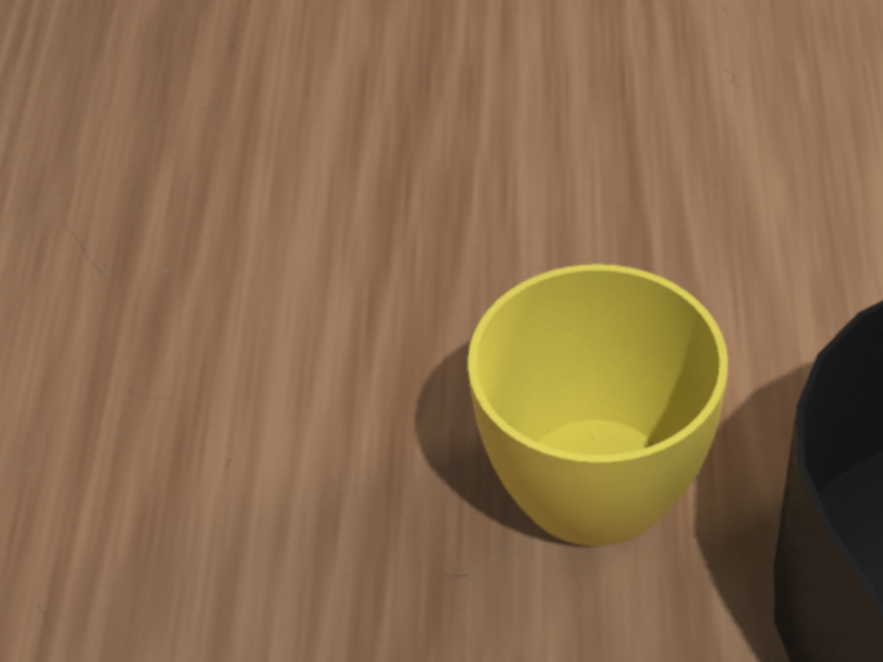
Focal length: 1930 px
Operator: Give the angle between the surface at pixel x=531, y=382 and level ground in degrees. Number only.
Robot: 74
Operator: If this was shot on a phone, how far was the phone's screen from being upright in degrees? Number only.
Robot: 49
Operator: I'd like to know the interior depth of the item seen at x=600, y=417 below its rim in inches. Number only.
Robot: 2.0
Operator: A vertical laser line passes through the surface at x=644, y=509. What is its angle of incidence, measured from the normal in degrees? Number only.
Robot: 77
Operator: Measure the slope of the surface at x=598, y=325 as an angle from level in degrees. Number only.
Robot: 81
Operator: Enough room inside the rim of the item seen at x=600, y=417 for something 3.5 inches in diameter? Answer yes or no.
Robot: no
